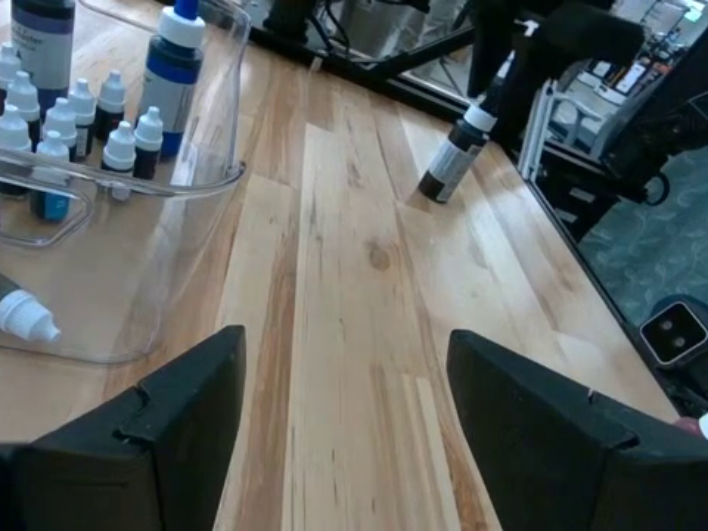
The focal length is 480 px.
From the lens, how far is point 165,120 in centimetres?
31.7

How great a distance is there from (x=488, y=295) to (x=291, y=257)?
6.74 inches

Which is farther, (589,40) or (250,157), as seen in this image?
(250,157)

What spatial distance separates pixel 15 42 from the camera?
278 mm

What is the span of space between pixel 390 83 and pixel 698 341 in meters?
0.51

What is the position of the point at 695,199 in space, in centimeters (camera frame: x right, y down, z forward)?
(192.3, -37.1, 285.3)

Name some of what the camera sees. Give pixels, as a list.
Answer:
- clear tray (157, 288)

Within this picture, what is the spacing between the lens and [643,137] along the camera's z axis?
0.84 m

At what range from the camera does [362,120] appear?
594 millimetres

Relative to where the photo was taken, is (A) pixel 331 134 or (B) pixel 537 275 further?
(A) pixel 331 134

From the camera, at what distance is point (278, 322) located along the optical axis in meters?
0.27

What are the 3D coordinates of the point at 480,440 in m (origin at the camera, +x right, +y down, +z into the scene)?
(0.024, 0.033, 0.092)

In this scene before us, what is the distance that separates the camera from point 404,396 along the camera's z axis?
0.27 m

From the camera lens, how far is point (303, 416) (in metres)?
0.23

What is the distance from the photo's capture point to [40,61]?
0.28m

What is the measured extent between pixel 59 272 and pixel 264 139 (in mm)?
265

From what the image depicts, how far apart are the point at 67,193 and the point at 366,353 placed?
18.8 cm

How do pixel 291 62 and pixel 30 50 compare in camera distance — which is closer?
pixel 30 50
